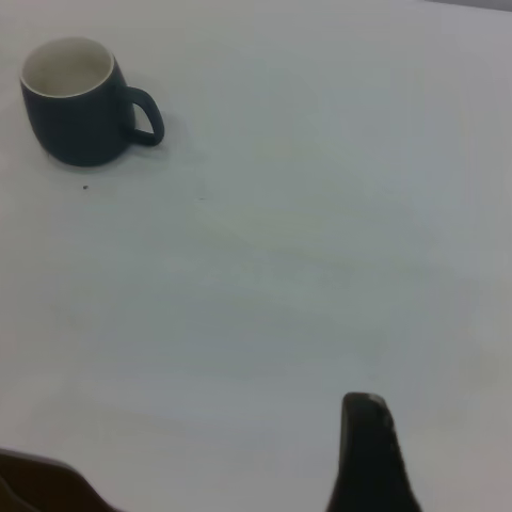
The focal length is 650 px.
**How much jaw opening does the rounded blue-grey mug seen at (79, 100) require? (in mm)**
Close to 88 mm.

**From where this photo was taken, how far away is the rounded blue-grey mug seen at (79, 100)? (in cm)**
Close to 53.7 cm.

